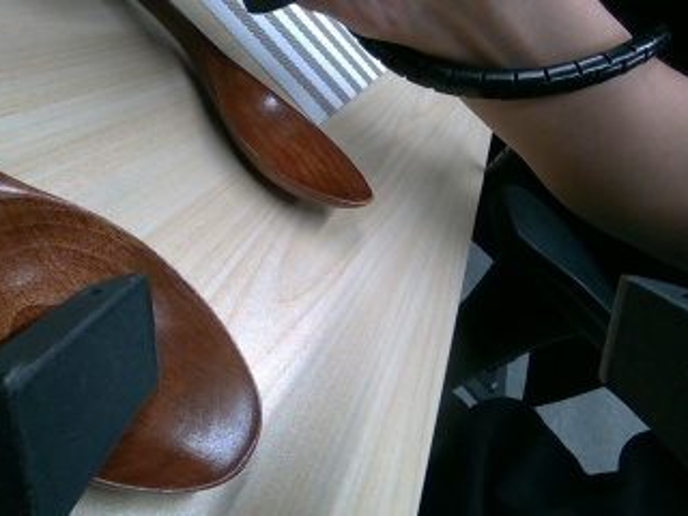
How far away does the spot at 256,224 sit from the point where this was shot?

~146 millimetres

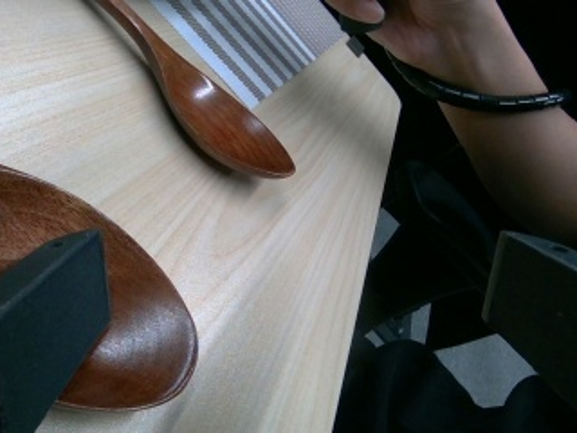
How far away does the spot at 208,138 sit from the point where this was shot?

~148 millimetres

